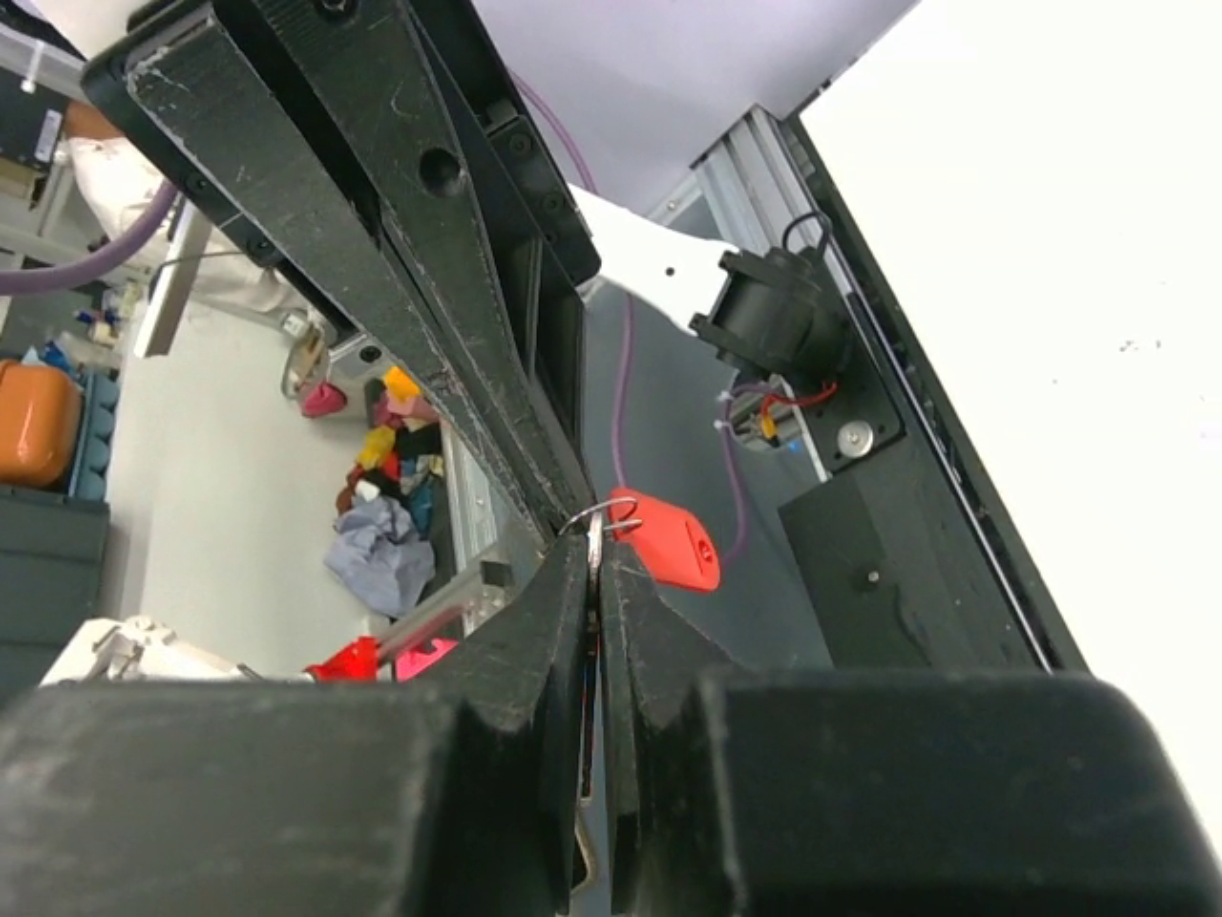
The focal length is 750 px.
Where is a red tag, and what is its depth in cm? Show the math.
Position in the image: (673, 543)
Edges: (616, 487), (714, 589)
Size in the image = √((714 − 616)² + (589 − 487)²) = 141 px
Real size ≈ 3.1 cm
Distance from the camera = focal length × real size ÷ size in the image = 750 × 3.1 ÷ 141 = 16.5 cm
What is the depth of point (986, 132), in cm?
56.6
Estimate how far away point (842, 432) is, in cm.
59.0
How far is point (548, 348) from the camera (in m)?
0.19
